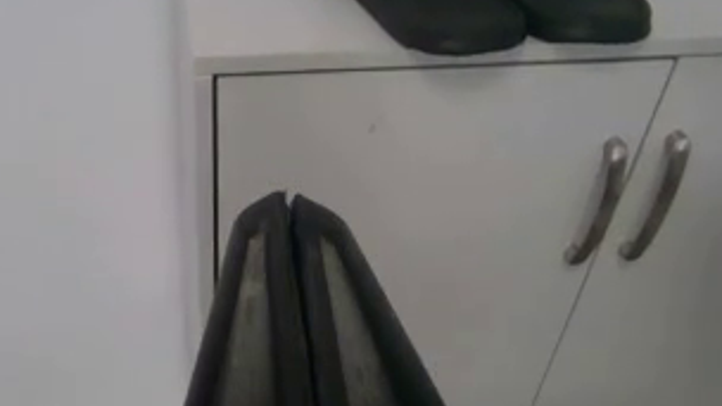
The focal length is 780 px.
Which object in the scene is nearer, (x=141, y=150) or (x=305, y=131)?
(x=305, y=131)

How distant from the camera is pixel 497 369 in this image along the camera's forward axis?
0.54m

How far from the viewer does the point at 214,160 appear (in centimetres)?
37.0

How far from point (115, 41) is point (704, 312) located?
47.0cm

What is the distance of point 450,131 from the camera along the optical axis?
1.316ft

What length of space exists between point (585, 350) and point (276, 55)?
1.054ft

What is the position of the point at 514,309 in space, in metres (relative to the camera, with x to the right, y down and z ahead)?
(0.093, 0.068, 0.502)

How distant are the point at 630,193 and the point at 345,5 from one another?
198 mm

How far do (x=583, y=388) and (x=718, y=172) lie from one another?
0.18m

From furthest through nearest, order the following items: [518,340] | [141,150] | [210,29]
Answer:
[141,150], [518,340], [210,29]

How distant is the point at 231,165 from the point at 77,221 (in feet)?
1.21

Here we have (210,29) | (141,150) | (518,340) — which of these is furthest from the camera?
(141,150)

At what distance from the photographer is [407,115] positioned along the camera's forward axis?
1.270ft

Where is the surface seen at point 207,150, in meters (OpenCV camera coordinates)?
(-0.074, -0.025, 0.363)

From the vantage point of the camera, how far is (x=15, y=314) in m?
0.73

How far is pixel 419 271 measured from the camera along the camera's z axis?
0.46 m

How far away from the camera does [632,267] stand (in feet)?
1.66

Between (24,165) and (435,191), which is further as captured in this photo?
(24,165)

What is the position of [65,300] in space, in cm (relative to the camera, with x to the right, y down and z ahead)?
(-29.7, 9.7, 73.2)

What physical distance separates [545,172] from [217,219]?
0.18 meters

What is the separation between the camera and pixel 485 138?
16.19 inches

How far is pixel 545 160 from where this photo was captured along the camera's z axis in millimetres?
432

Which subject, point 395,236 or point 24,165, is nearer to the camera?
point 395,236
